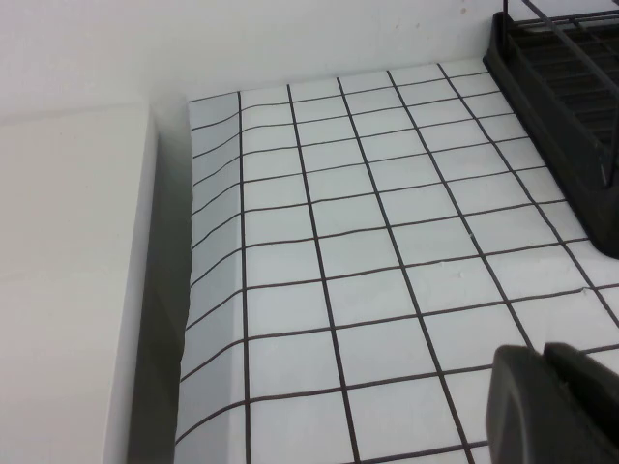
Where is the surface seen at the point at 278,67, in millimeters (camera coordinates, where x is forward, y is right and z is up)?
(570, -33, 165)

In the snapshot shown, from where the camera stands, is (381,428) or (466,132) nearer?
(381,428)

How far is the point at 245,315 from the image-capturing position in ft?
1.270

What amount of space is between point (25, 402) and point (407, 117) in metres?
0.377

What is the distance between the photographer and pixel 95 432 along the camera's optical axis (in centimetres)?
31.7

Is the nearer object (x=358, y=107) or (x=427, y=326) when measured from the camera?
(x=427, y=326)

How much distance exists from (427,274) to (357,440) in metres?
0.128

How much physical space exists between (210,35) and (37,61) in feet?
0.522

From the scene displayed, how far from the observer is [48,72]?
0.550m

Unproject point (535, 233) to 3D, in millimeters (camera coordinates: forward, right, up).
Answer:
(416, 157, 3)

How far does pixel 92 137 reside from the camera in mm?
555

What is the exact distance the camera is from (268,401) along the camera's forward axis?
338 mm

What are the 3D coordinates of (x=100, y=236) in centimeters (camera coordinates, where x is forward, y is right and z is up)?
(44.1, -15.8, 0.1)

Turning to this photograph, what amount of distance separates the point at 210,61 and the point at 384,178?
0.697ft

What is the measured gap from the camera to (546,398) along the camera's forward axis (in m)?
0.090

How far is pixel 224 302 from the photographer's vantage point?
1.313 feet

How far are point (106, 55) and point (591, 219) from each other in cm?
43.3

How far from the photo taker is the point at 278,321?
1.238 feet

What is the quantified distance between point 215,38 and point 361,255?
0.267 metres

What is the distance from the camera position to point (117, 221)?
1.486 feet
